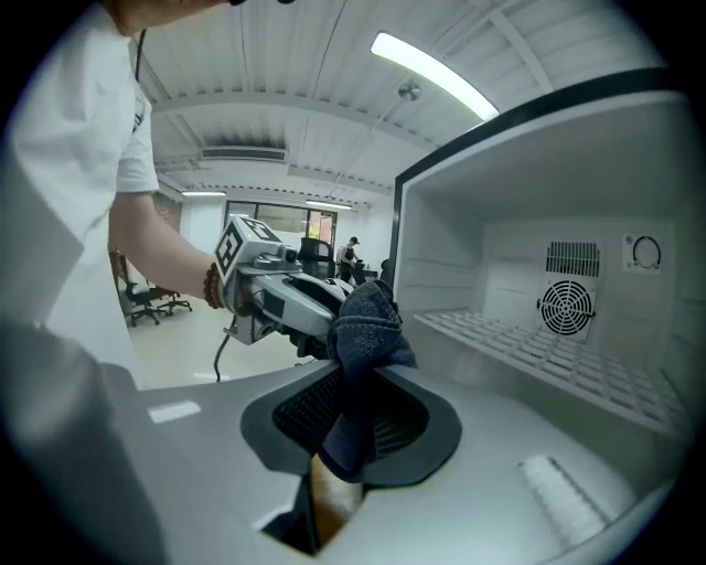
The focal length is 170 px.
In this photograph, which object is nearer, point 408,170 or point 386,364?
point 386,364

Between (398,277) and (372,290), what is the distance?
0.436 feet

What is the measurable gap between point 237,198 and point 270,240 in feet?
17.067

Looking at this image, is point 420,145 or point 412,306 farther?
point 420,145

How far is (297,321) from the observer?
6.08 inches

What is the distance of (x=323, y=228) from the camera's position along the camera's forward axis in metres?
4.536

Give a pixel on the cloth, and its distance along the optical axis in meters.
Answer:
[362, 354], 0.098 meters

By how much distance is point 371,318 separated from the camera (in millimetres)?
104

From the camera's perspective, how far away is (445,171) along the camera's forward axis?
0.160m

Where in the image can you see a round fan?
(568, 306)

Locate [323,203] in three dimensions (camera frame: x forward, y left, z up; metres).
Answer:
(4.353, 0.899, 2.115)

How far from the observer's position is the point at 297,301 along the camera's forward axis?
0.152 meters

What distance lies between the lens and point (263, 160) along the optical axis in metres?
2.111

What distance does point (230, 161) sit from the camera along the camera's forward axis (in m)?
2.145

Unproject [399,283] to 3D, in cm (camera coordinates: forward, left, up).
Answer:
(23.8, -6.4, -0.5)

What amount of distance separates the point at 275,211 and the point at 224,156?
2.371 m

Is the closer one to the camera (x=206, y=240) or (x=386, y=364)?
(x=386, y=364)

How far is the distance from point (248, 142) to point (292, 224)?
98.44 inches

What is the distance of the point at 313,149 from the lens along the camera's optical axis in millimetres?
2400
